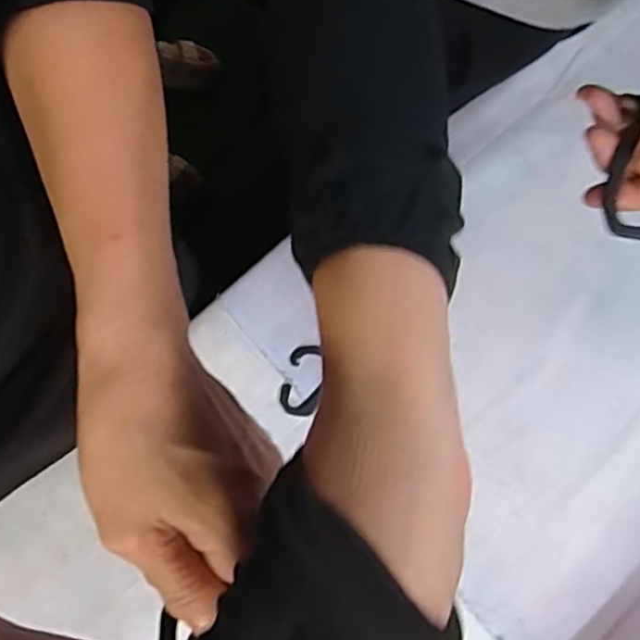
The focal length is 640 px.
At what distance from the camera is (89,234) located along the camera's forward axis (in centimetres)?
22.0

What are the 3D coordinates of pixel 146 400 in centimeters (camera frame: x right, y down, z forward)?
(-5.9, 2.4, 21.2)

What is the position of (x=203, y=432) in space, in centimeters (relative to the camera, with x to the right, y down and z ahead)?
(-4.1, 3.5, 21.7)

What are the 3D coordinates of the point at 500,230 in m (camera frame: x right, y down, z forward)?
(0.137, -0.077, 0.507)

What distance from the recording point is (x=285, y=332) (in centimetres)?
47.9

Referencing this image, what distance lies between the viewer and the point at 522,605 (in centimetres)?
45.2

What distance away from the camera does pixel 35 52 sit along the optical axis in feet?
0.767

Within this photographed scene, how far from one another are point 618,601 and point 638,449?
0.099 metres

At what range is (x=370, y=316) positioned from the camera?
0.178 meters

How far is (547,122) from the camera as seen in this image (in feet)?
1.737

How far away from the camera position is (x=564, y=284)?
0.495 metres

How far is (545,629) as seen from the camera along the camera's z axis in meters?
0.452

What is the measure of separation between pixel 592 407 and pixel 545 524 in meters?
0.088

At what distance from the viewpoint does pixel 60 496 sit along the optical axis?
44.6 centimetres
